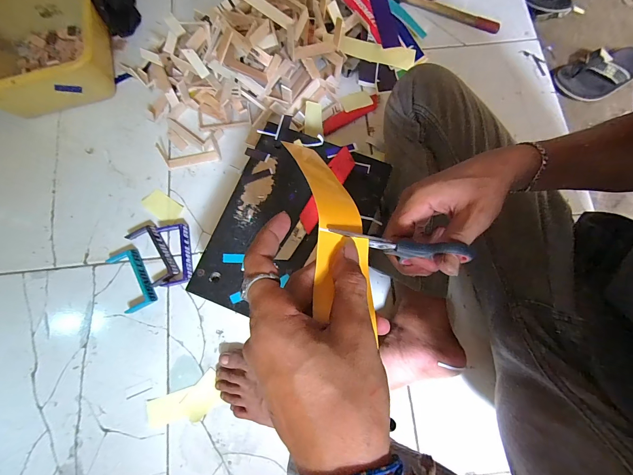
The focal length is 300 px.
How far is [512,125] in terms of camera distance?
0.62 meters

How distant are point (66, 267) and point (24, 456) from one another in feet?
1.01

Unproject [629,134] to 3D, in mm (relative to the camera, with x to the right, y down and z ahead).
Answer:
(310, -102, 298)

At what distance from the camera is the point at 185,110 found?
62.1 centimetres

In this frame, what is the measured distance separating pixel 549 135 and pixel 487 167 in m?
0.47

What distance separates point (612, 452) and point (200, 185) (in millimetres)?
629

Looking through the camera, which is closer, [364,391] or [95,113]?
[364,391]

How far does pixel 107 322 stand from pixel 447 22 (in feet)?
2.97

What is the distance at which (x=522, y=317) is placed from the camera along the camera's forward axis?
38.3 cm

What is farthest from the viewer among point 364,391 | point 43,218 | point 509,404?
point 43,218

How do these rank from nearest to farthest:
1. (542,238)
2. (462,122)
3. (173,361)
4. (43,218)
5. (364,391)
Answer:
1. (364,391)
2. (542,238)
3. (462,122)
4. (173,361)
5. (43,218)

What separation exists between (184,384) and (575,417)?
20.43 inches

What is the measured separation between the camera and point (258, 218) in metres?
0.43

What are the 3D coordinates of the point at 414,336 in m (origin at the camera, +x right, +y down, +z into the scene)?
(0.151, 0.152, 0.464)

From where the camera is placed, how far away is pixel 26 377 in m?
0.52

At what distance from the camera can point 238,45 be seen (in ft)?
1.62

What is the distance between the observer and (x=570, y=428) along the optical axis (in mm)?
256

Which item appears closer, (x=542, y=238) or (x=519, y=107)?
(x=542, y=238)

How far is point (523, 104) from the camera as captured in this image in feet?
2.04

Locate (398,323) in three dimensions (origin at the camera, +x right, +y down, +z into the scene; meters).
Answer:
(0.131, 0.138, 0.482)

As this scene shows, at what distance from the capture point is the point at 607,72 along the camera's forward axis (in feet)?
2.38

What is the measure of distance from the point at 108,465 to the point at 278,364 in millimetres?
554

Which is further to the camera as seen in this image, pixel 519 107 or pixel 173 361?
pixel 519 107
